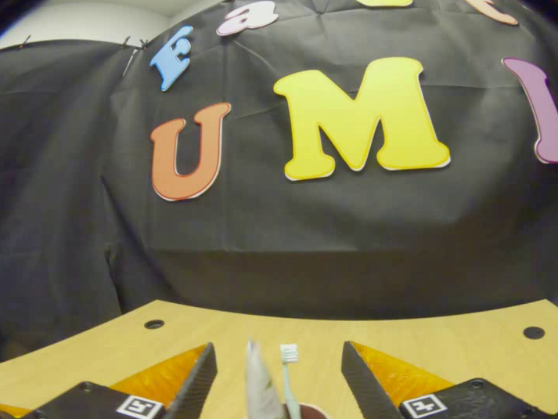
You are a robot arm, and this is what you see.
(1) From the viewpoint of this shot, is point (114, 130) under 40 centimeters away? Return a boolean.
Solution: False
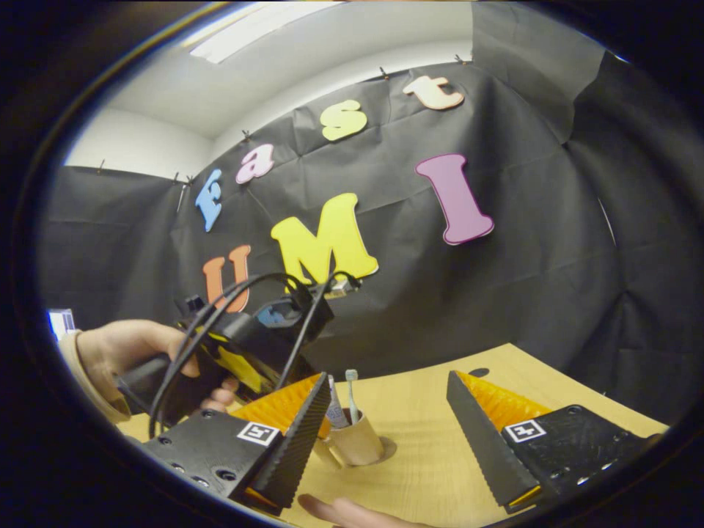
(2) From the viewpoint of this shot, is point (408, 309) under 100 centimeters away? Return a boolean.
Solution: True
